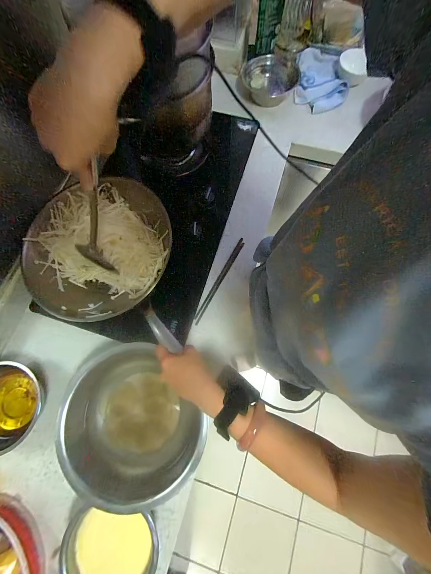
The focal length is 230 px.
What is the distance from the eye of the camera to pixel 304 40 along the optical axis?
31.21 inches

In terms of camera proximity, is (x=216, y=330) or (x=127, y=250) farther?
(x=216, y=330)

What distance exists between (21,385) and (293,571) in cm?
149.4

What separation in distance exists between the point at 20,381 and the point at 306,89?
43.60 inches

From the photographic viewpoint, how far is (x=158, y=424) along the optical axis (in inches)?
19.88

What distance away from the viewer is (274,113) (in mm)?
741

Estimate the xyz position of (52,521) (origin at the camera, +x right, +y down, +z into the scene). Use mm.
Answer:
(-328, 472, 466)

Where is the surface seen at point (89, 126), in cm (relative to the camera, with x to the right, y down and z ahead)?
(-12.3, -15.6, 22.5)

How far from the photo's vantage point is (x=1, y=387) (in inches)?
20.21

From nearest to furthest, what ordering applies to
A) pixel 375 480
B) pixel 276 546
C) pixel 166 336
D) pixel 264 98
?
pixel 375 480 < pixel 166 336 < pixel 264 98 < pixel 276 546

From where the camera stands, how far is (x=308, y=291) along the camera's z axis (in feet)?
0.746

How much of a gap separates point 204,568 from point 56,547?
103.3 centimetres

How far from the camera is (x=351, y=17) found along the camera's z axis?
741 mm

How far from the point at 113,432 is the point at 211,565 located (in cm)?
115.9

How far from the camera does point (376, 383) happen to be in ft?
0.578

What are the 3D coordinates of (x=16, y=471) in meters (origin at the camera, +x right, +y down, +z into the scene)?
(-0.417, 0.386, 0.485)

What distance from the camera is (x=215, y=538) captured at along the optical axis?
1176 mm

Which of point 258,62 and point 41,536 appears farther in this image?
point 258,62

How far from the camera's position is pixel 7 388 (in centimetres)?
51.7

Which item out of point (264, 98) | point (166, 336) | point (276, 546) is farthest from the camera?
point (276, 546)

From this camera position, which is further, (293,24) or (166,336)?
(293,24)

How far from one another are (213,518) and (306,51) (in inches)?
82.18

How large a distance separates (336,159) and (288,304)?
64.9 centimetres
